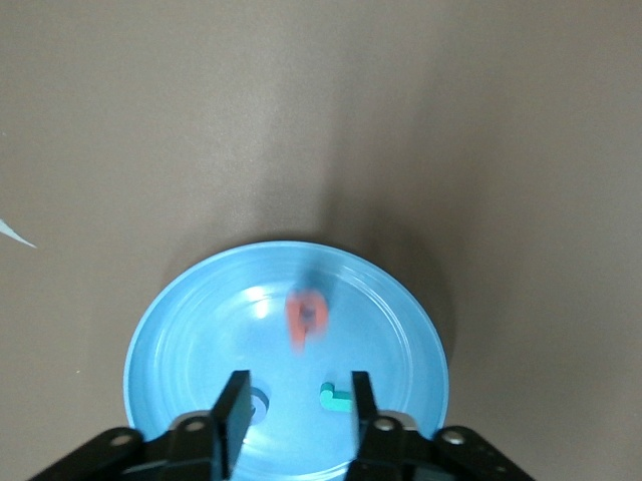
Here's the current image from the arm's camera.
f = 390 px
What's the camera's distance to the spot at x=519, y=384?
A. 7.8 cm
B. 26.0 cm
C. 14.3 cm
B
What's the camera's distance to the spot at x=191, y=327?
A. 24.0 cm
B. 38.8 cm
A
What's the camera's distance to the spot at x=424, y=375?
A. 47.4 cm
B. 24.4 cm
B
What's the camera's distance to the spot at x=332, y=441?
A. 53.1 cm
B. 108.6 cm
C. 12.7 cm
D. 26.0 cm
D
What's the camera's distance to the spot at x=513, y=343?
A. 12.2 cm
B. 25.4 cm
B
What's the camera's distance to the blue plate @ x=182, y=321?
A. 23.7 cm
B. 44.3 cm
A
